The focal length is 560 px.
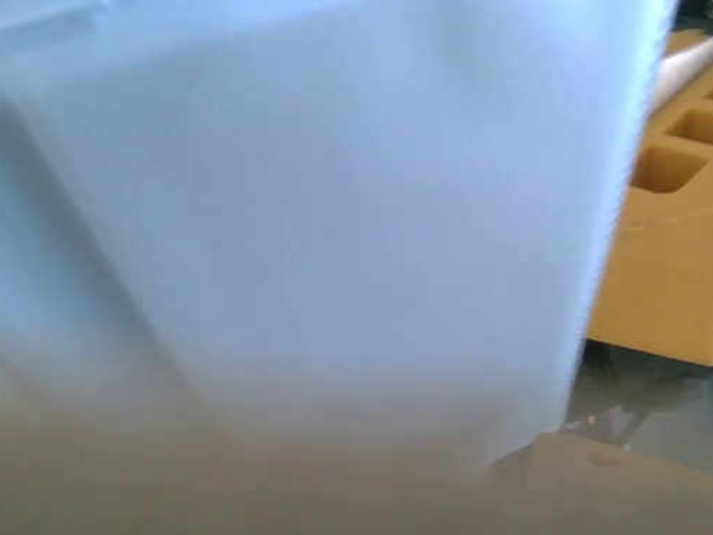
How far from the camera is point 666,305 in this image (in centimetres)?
9.0

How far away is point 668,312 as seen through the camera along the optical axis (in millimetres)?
91

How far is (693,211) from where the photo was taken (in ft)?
0.27

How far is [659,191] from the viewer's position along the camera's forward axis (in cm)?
9.4

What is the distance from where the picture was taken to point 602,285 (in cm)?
9.1

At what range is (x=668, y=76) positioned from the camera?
0.10 m

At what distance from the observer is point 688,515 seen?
68mm
